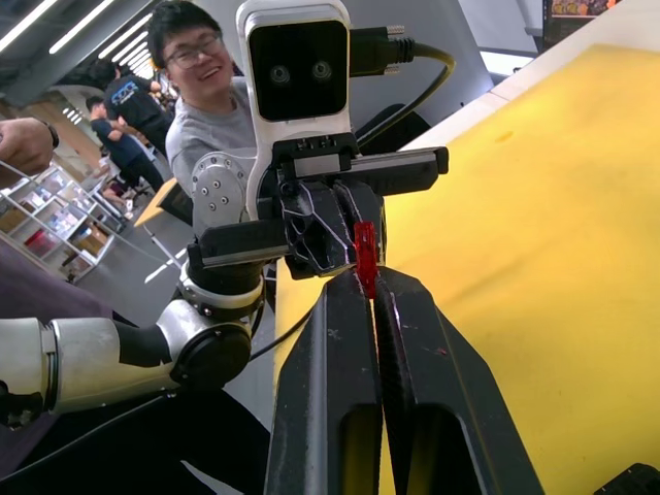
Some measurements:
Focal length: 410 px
### Find the depth of the spot at (550, 59). Round it.
0.61 meters.

### closest to cam between the spot at (590, 28) and the spot at (266, 158)?
The spot at (266, 158).

### What's the z-distance of the spot at (503, 111) from the camera? Round it.
0.55 meters.

### Say the depth of the spot at (456, 341). Round it.
0.07 meters.

